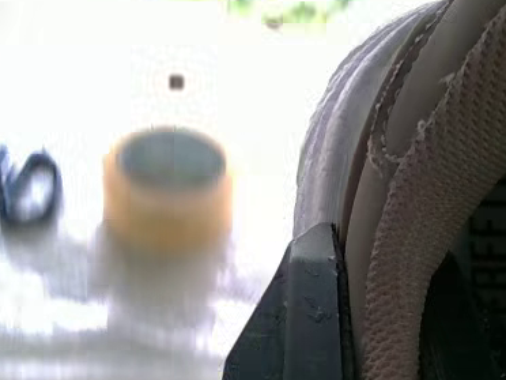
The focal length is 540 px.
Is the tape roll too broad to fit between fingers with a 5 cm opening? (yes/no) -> Yes.
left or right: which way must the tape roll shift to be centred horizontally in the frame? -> Right.
